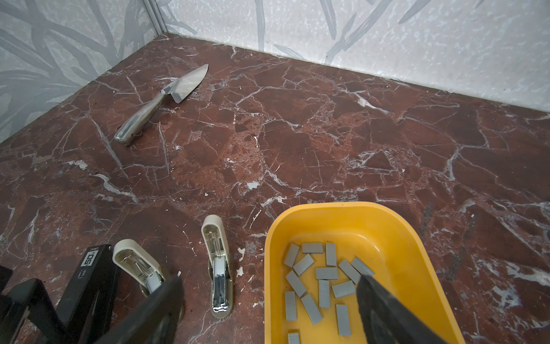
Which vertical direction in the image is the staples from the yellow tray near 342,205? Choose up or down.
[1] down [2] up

1

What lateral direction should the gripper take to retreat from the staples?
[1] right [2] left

2

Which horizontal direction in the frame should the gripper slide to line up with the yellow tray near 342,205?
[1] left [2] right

2

